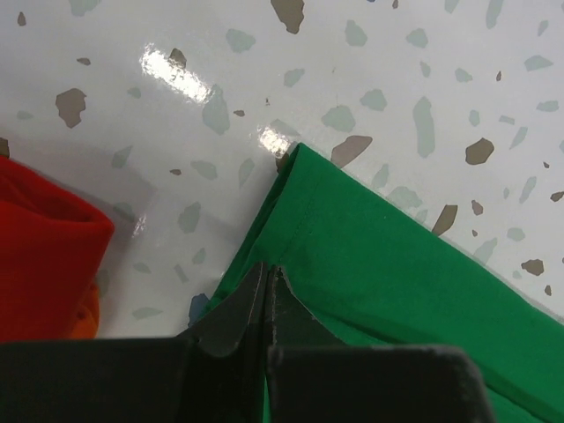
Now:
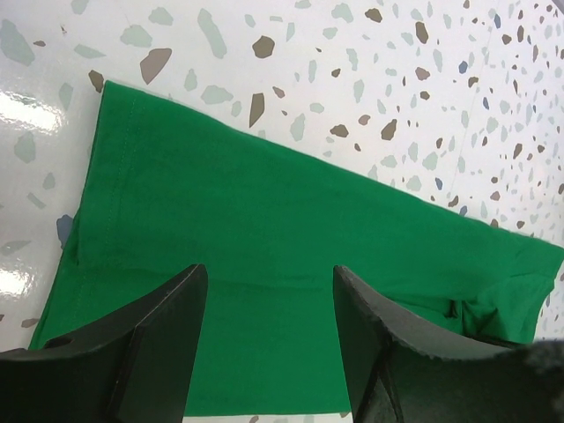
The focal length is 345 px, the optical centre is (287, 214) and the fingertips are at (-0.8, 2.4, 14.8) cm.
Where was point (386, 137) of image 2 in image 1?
out of view
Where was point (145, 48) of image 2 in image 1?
[345, 132]
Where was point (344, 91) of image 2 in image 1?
[558, 220]
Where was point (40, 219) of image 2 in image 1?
[178, 293]
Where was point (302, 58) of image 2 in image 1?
[521, 172]
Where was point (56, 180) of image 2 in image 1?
[206, 256]
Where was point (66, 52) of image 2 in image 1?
[261, 126]
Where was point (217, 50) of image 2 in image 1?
[423, 147]
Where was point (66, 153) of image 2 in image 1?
[224, 231]
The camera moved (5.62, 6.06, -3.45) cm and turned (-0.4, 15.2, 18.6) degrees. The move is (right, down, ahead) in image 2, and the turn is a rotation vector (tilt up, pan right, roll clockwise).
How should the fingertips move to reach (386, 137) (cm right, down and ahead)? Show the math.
In image 1: out of view, so can't triangulate
Estimated depth ~ 32.1 cm
Right of the camera = (x - centre x) * depth / focal length = (386 - 287) * 32.1 / 345 = 9.2 cm
Down from the camera = (y - centre y) * depth / focal length = (137 - 214) * 32.1 / 345 = -7.2 cm
Offset = (right, down, depth) - fingertips = (9.2, -7.2, 32.1) - (-0.8, 2.4, 14.8) = (10.0, -9.6, 17.3) cm
Between the fingers? no
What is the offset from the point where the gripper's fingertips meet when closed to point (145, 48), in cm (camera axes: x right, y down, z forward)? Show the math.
In image 1: (345, 132)
Lens distortion: small
With the camera's turn undone = (345, 132) rotated by (0.4, -15.2, -18.6) degrees = (225, 130)
Disparity in y = 130 - 48 = 82 px
Pixels from centre = 130 - 214 = -84 px
Depth = (focal length * move down - pixels from centre * move ahead) / disparity = (345 * 6.06 - (-84) * (-3.45)) / 82 = (2090.7 - 289.8) / 82 = 1800.9 / 82 = 22.0 cm
Right of the camera ~ -9.2 cm
Down from the camera ~ -10.8 cm
Offset = (right, down, depth) - fingertips = (-9.2, -10.8, 22.0) - (-0.8, 2.4, 14.8) = (-8.4, -13.2, 7.2) cm
Between the fingers? no
